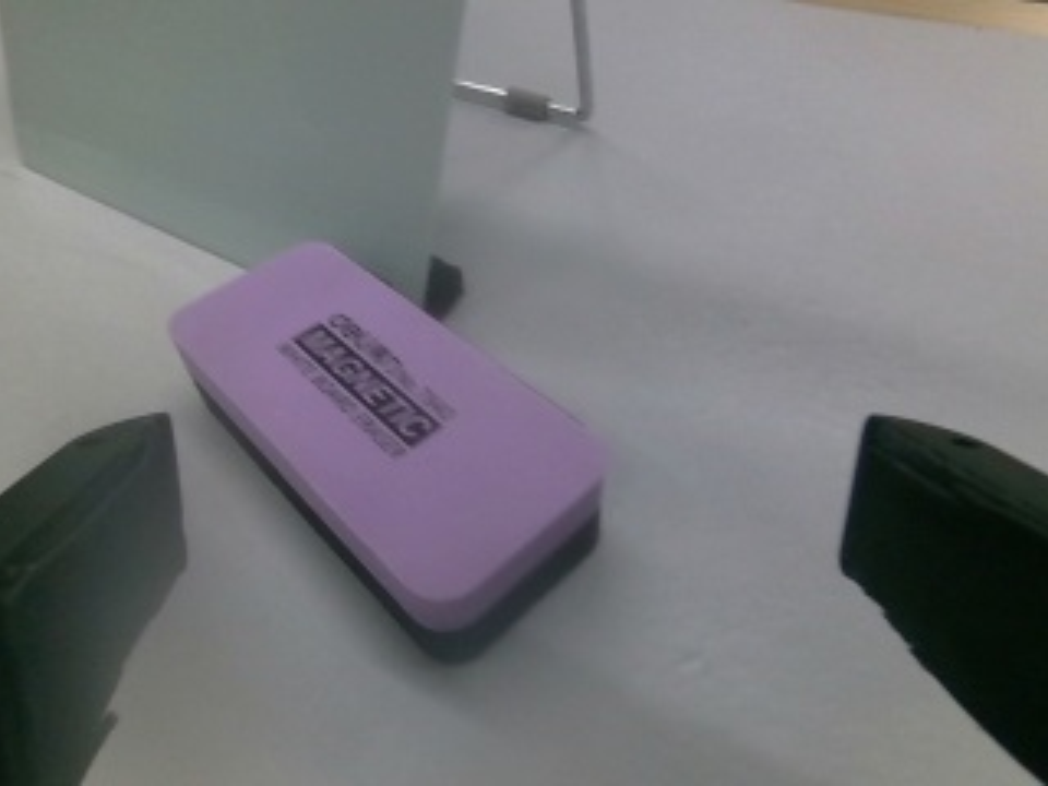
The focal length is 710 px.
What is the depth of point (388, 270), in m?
0.204
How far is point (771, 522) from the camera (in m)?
0.160
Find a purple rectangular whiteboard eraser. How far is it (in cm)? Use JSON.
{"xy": [427, 460], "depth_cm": 14.4}
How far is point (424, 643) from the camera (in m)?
0.148
